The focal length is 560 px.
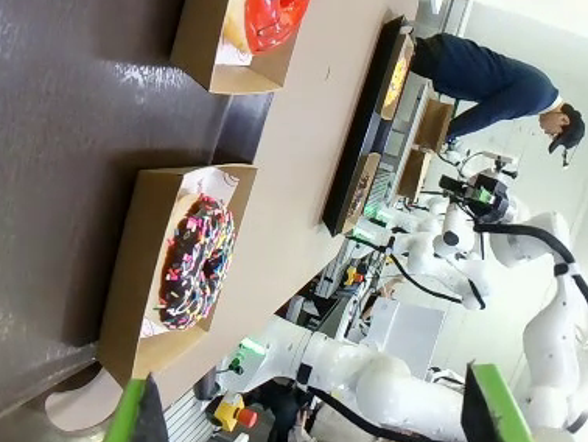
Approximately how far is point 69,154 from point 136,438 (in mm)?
188

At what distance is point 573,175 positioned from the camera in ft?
15.10

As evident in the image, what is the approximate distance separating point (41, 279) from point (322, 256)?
0.85m

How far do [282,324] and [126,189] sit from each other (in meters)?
0.89

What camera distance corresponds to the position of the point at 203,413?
116.9cm

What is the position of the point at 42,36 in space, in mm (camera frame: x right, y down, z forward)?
(-107, -77, 214)

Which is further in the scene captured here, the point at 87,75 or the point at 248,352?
the point at 248,352

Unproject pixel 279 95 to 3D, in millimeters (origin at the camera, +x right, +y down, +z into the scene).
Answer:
(-15, -121, 539)

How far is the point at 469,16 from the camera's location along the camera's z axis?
13.923 ft

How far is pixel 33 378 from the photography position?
0.29 m

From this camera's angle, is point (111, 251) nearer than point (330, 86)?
Yes

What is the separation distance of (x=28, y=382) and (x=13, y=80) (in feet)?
0.55

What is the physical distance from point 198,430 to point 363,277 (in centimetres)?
208.1

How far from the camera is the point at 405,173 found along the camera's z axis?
270.8 centimetres

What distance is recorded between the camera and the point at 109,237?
0.32 metres

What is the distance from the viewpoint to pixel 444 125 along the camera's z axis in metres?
2.68

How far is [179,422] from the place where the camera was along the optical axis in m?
1.03

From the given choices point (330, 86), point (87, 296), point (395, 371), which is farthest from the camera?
point (395, 371)

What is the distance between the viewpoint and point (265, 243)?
26.95 inches

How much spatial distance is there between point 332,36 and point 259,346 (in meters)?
0.70

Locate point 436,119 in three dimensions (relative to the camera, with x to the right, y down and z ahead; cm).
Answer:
(70.2, -50.2, 269.3)

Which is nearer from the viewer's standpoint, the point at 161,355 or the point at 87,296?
the point at 87,296

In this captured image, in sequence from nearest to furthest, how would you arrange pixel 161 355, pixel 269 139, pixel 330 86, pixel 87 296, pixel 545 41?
pixel 87 296 → pixel 161 355 → pixel 269 139 → pixel 330 86 → pixel 545 41
